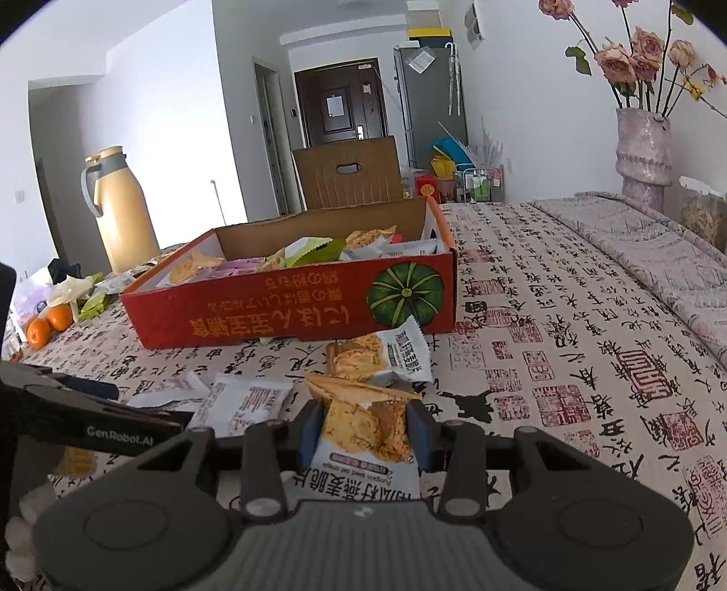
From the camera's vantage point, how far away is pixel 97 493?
4.7 centimetres

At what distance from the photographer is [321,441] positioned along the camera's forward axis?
0.394ft

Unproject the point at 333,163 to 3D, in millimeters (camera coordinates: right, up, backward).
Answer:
(-115, 612, -1149)

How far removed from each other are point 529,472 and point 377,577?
44mm

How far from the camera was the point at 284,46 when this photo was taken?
129.95 inches

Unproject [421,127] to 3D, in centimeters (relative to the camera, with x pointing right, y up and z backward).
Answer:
(50.7, 178.2, -259.6)

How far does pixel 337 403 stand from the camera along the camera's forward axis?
135 millimetres

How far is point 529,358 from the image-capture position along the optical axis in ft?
0.744

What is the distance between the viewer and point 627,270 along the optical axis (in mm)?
324

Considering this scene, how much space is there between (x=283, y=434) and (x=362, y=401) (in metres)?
0.048

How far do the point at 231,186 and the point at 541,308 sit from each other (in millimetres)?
2884

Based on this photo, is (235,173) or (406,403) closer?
(406,403)

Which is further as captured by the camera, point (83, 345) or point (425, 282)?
point (83, 345)

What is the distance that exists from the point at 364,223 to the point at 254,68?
3569 mm

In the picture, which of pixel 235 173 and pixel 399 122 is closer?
pixel 235 173

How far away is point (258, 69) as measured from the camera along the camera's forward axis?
2.816 meters

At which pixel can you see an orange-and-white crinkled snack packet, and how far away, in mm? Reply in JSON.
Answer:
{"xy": [364, 425], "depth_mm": 125}

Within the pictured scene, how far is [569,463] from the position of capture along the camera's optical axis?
0.068 meters
